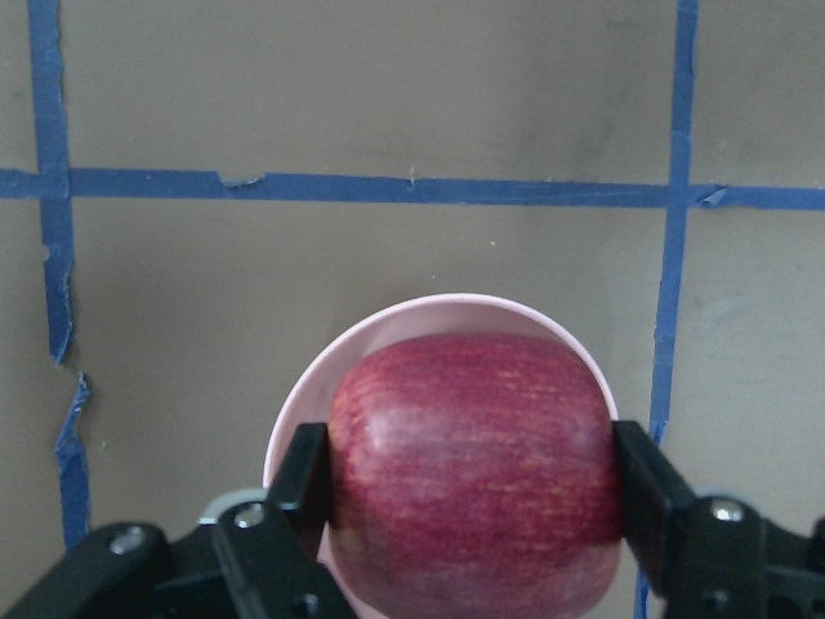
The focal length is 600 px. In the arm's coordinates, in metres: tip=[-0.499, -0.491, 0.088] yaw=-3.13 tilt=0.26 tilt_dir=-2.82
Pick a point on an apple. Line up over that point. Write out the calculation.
Apple: pixel (473, 457)
Going straight down, the gripper lands at: (466, 453)
Offset right in the picture ≈ -0.007 m
Offset up in the picture ≈ 0.009 m
Picture right, in the arm's axes = (cos(yaw), sin(yaw)) = (cos(-3.13), sin(-3.13)) = (-1.000, -0.012)
Picture up, in the arm's axes = (-sin(yaw), cos(yaw)) = (0.012, -1.000)
Move = offset right * picture right + offset up * picture up = -0.007 * (-1.000, -0.012) + 0.009 * (0.012, -1.000) = (0.007, -0.009) m
New position = tip + move = (-0.499, -0.491) + (0.007, -0.009) = (-0.492, -0.500) m
Distance to move = sqrt(0.007^2 + (-0.009)^2) = 0.011 m
Lined up before moving (within 0.02 m)? 0.011 < 0.02, so yes
